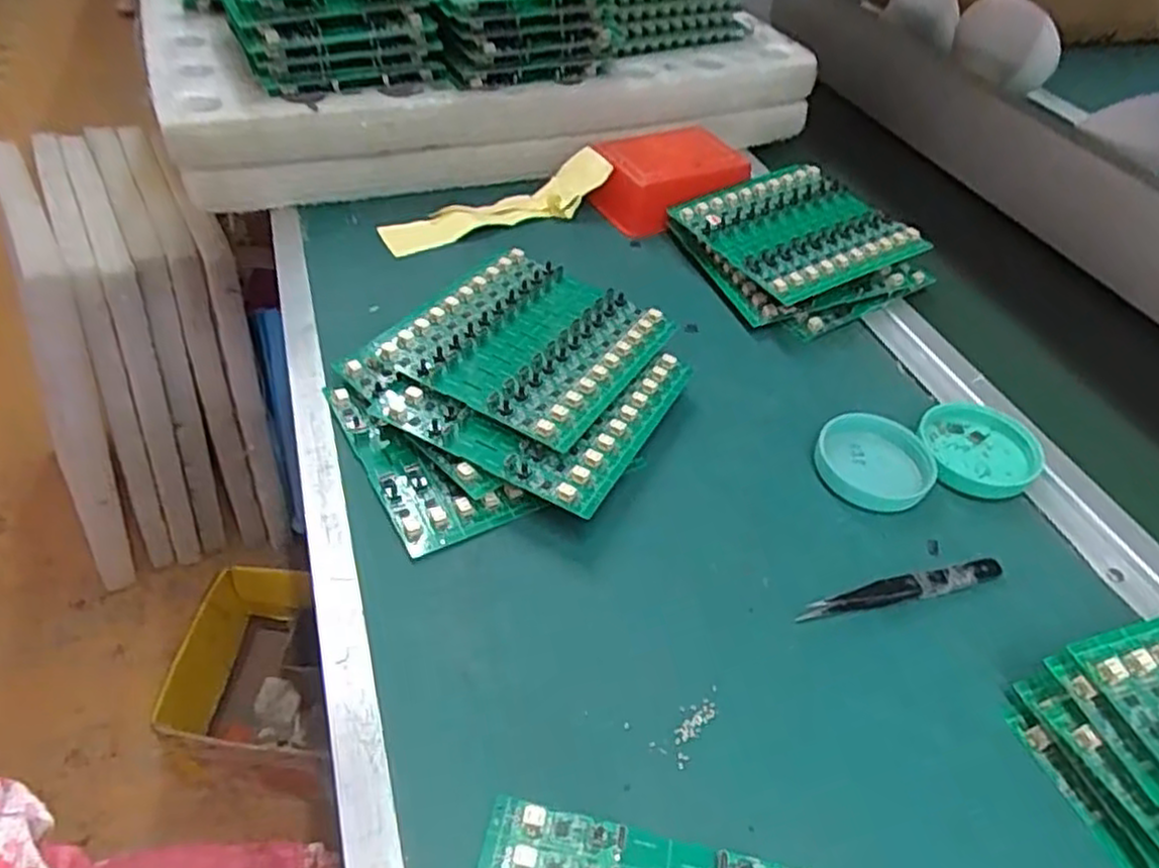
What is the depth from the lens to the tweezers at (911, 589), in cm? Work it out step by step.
Edge pixels: (805, 609), (1002, 569)
Actual size across the line of sight ≈ 10.0 cm
Apparent size = sqrt((1002 - 805)^2 + (609 - 569)^2) = 201 px
Focal length ≈ 740 px
Depth = focal length * actual size / apparent size = 740 * 10.0 / 201 = 36.8 cm
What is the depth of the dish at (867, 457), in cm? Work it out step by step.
Edge pixels: (813, 462), (935, 462)
Actual size across the line of sight ≈ 7.0 cm
Apparent size = 935 - 813 = 122 px
Depth = focal length * actual size / apparent size = 740 * 7.0 / 122 = 42.5 cm
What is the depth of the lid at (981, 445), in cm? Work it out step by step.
Edge pixels: (928, 450), (1043, 450)
Actual size across the line of sight ≈ 6.8 cm
Apparent size = 1043 - 928 = 115 px
Depth = focal length * actual size / apparent size = 740 * 6.8 / 115 = 43.8 cm
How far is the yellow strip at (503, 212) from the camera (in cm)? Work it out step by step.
Edge pixels: (391, 255), (613, 169)
Actual size across the line of sight ≈ 18.8 cm
Apparent size = sqrt((613 - 391)^2 + (255 - 169)^2) = 238 px
Depth = focal length * actual size / apparent size = 740 * 18.8 / 238 = 58.5 cm
